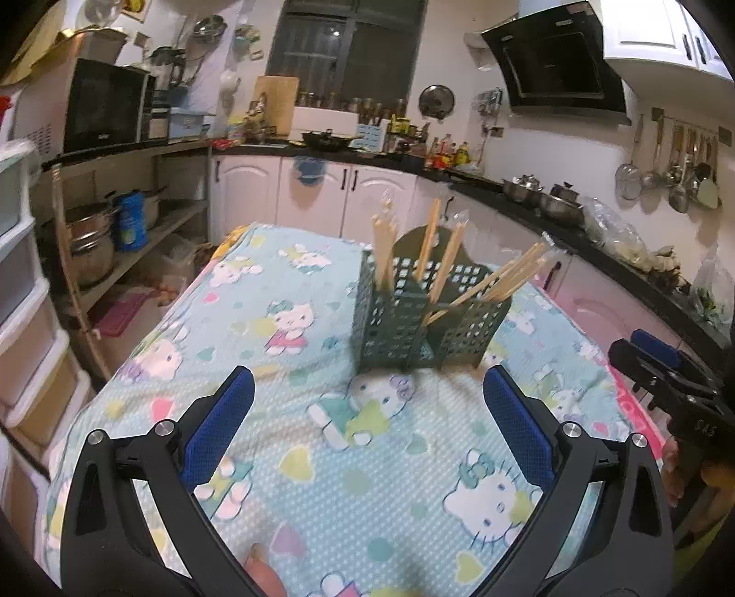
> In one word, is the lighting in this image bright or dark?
Bright
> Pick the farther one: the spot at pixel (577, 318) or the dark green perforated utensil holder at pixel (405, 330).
The spot at pixel (577, 318)
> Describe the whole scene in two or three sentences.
A table with a pale blue, cartoon-cat-patterned cloth stands in a home kitchen, with a dark perforated holder of chopsticks on it. Behind it are pale cabinets with a dark countertop, a black range hood and hanging utensils, while shelves with a microwave and pots are on the left. Black gripper fingers with blue pads frame the front, and part of another gripper appears at the right edge.
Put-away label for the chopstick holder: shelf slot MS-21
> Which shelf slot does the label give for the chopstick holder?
Shelf slot MS-21
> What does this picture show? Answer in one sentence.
A gripper reaches over a kitchen table with a cartoon-cat tablecloth, on which stands a dark green perforated holder full of chopsticks.
